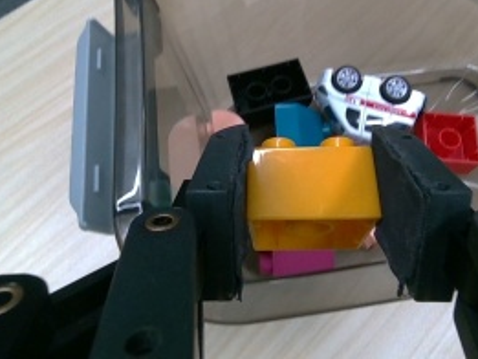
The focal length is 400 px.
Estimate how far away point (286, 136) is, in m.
0.23
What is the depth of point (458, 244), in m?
0.07
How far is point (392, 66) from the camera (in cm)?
28.7
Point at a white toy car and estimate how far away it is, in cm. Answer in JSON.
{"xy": [363, 101], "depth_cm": 22.6}
